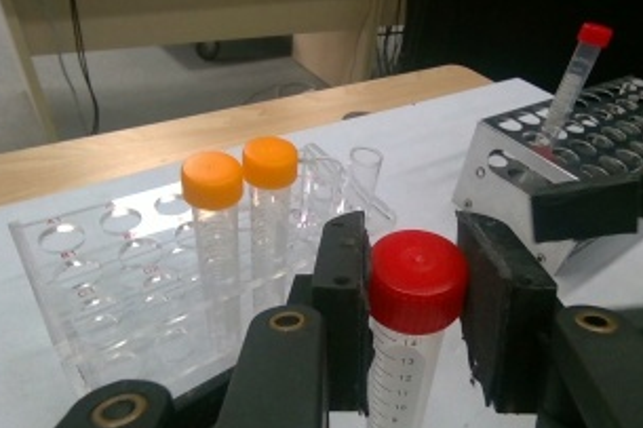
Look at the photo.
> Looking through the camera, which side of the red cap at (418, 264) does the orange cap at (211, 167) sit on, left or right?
left
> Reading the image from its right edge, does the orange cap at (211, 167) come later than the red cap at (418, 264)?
yes
